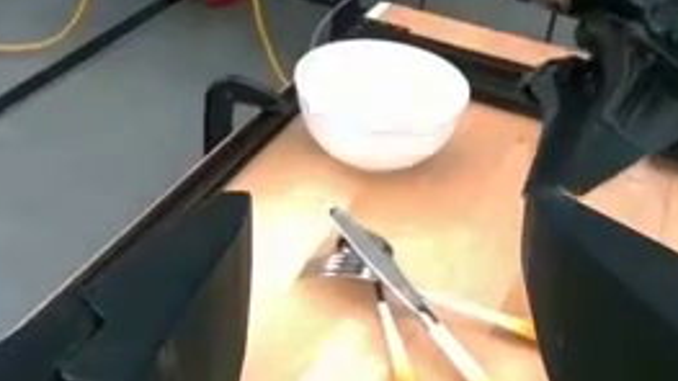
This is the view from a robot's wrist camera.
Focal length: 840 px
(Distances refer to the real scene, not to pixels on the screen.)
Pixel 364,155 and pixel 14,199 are 154.9 cm apart.
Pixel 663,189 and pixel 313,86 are 32.4 cm apart.
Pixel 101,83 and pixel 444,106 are 197.0 cm apart.
